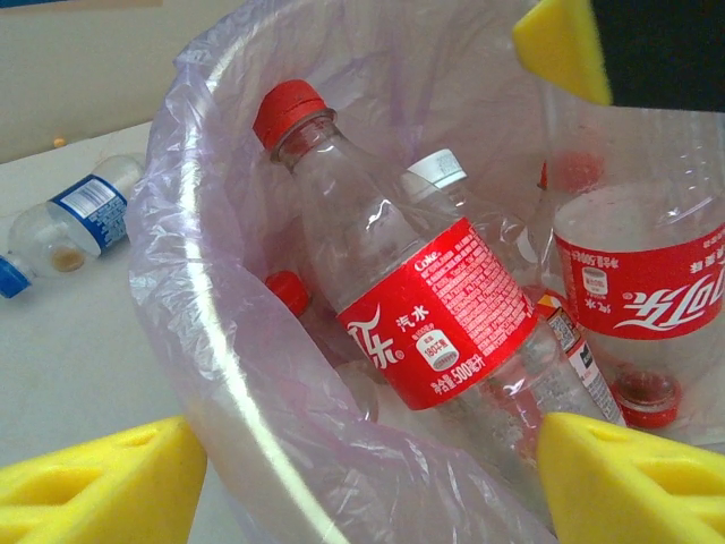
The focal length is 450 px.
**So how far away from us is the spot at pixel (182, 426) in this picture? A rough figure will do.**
Looks like 85 mm.

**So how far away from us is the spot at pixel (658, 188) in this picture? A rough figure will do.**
Looks like 159 mm.

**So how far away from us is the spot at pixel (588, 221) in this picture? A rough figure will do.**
Looks like 174 mm.

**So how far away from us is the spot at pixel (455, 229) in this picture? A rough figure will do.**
Looks like 160 mm.

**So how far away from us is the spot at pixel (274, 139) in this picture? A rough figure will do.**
Looks like 173 mm.

